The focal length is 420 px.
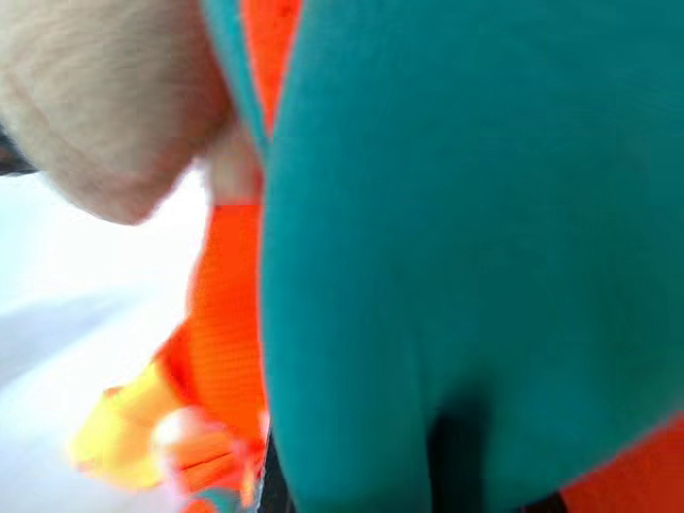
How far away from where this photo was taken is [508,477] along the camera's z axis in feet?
0.205

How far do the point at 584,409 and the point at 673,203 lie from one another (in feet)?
0.105

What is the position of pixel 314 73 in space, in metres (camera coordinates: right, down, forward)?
(-0.003, -0.026, 0.060)

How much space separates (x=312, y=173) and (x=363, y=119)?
0.010 m

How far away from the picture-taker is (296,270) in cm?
6.0

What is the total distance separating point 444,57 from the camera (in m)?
0.057

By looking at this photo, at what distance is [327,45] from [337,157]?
0.052ft

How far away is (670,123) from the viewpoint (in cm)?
5.8

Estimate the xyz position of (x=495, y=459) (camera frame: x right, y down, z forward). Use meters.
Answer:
(0.024, 0.030, 0.062)

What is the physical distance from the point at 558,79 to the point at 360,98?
28 millimetres

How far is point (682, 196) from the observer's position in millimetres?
56

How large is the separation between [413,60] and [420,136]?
0.034ft

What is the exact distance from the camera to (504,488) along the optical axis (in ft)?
0.205

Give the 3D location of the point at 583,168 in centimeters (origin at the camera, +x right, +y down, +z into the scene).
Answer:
(3.5, -1.3, 5.9)

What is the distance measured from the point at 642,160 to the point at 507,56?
0.081 feet

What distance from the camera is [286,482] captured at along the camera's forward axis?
2.42 inches

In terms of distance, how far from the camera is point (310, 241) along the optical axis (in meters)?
0.060

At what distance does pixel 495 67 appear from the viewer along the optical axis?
0.191ft
